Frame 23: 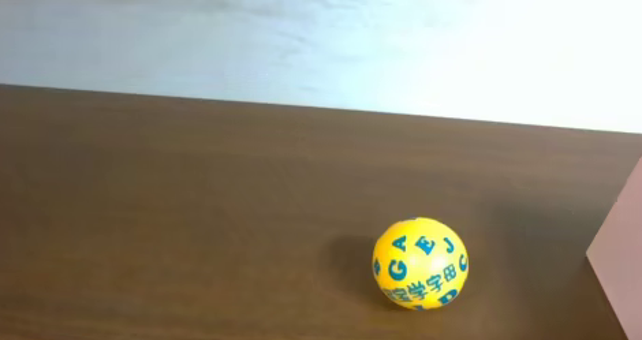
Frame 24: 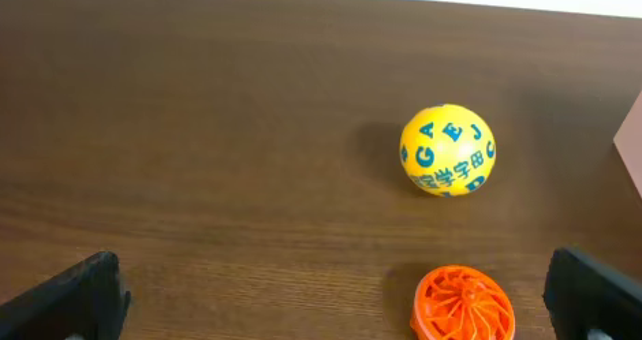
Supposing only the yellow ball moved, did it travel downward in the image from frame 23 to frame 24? no
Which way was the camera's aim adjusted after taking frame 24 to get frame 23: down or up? up
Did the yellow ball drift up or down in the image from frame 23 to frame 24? up
